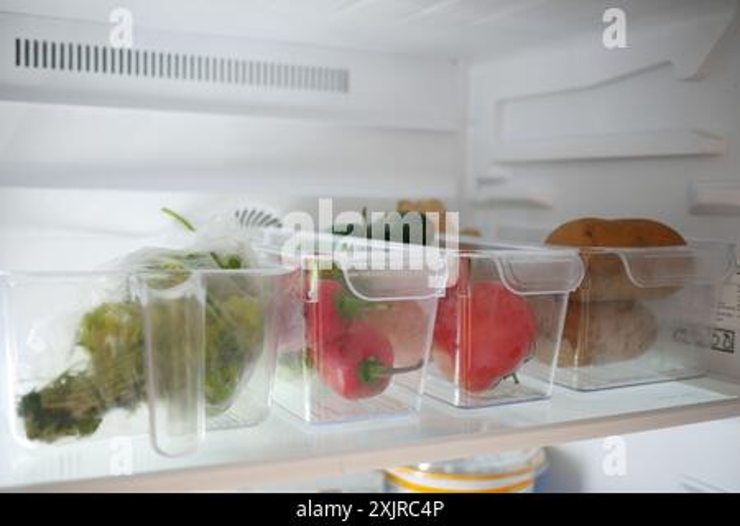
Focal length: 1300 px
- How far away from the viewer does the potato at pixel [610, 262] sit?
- About 99.6 centimeters from the camera.
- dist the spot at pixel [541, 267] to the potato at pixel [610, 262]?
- Around 6.2 centimeters, point to point.
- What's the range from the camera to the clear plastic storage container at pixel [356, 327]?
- About 91.6 centimeters from the camera.
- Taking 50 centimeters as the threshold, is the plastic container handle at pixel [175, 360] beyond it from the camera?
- Yep.
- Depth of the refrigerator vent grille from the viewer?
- Around 115.1 centimeters.
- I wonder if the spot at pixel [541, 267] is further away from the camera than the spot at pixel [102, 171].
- Nope.
